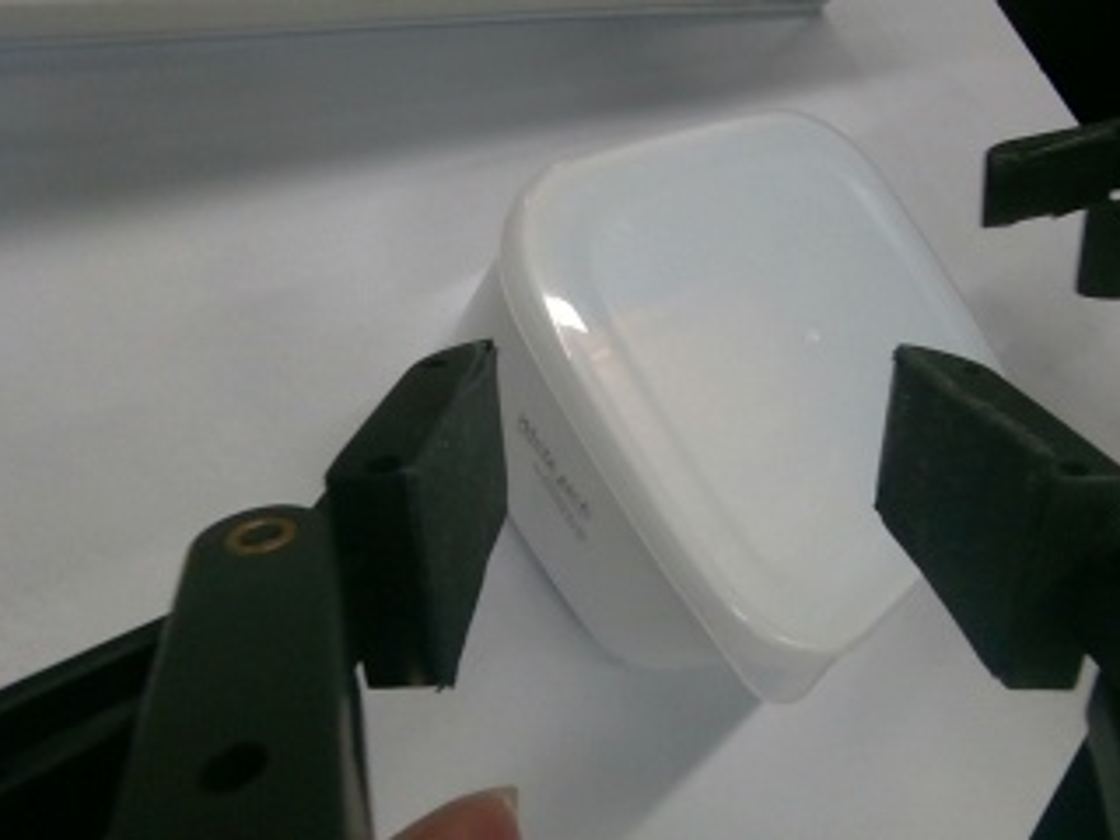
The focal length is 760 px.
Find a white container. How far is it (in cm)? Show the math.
Position in the image: (719, 274)
Edges: (573, 163), (878, 620)
Size in pixels = √((878 − 573)² + (620 − 163)²) = 549 px
True size ≈ 10.9 cm
Depth = focal length × true size / size in pixels = 760 × 10.9 / 549 = 15.1 cm
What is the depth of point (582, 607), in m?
0.18
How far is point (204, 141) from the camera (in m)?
0.18
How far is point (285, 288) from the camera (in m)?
0.18
